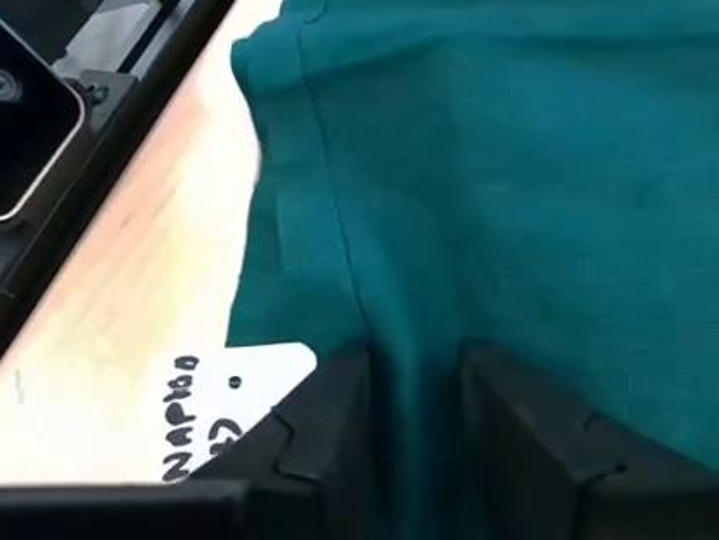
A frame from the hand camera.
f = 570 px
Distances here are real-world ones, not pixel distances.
| distance pixel 611,209 to pixel 559,539 | 0.064 meters |
| deeper object, pixel 282,241 vs pixel 9,4 | Pixel 9,4 |
| pixel 248,262 depth (from camera) | 0.117 meters |
| 3D distance between pixel 248,262 and pixel 120,391 | 0.036 meters |
